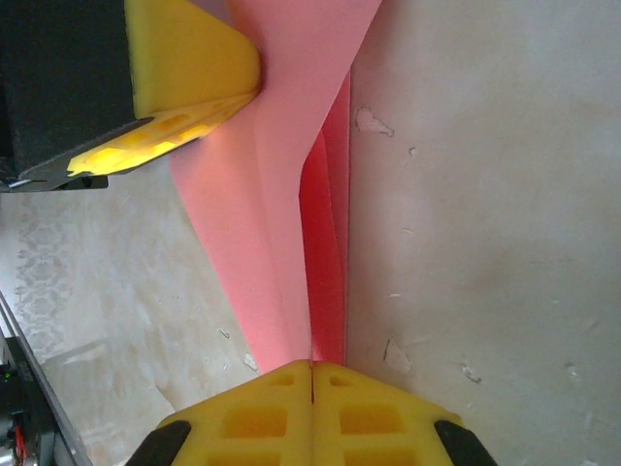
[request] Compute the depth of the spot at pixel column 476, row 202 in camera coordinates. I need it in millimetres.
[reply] I'd estimate 73 millimetres.
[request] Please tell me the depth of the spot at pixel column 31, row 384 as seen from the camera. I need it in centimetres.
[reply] It's roughly 34.5 centimetres from the lens.
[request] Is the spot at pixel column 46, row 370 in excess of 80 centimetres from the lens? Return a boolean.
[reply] false
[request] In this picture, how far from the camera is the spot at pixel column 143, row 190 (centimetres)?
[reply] It's about 18.4 centimetres away.
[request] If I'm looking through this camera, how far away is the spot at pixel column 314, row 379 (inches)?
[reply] 3.2 inches.
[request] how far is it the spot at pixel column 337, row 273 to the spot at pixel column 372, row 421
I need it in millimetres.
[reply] It's about 36 millimetres.
